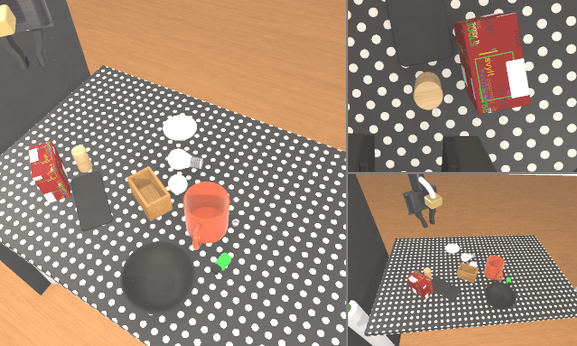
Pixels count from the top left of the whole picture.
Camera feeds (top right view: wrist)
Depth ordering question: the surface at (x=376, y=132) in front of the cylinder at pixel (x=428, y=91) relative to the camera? no
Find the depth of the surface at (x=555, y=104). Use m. 0.448
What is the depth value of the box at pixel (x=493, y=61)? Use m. 0.326
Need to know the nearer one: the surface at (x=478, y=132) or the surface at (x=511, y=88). surface at (x=511, y=88)
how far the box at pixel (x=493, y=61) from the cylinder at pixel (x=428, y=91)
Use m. 0.081
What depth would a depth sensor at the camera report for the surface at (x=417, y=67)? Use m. 0.416
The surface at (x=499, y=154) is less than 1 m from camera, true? yes
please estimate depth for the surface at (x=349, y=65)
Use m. 0.405
